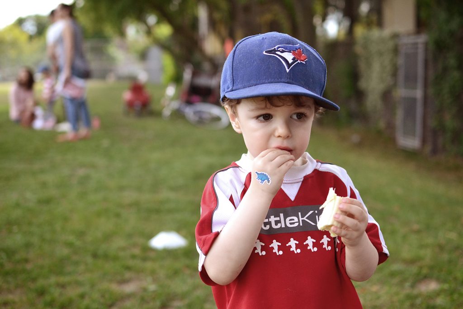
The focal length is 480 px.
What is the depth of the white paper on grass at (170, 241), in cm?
429.3
